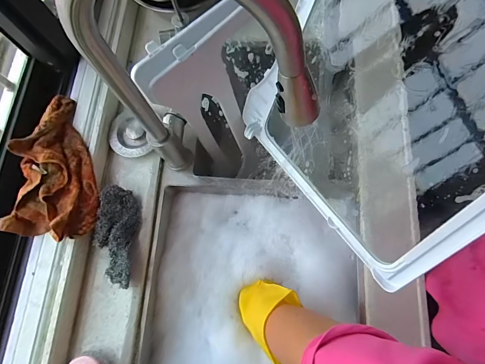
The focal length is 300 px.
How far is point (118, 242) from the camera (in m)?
0.502
